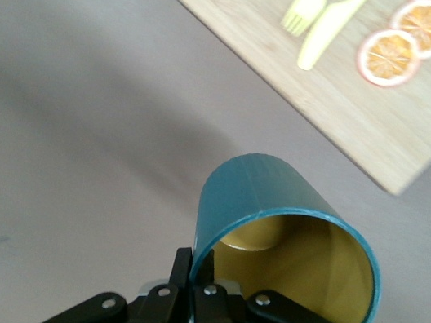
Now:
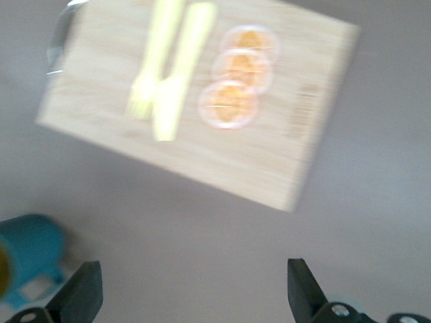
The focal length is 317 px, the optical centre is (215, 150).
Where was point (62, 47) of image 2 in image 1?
out of view
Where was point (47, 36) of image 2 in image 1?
out of view
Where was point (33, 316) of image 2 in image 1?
on the gripper
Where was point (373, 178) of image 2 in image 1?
out of view
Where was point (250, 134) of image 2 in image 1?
[394, 99]
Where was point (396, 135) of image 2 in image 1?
out of view
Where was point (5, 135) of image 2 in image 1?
out of view
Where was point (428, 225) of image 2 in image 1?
out of view
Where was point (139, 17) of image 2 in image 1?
out of view
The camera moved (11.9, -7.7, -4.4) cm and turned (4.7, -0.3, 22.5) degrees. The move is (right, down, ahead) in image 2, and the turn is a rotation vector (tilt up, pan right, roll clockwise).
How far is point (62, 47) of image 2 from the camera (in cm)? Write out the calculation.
Match in image 1: out of view, so can't triangulate
Depth ≈ 39.6 cm
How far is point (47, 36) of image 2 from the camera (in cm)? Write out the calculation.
Match in image 1: out of view, so can't triangulate
Depth ≈ 40.3 cm
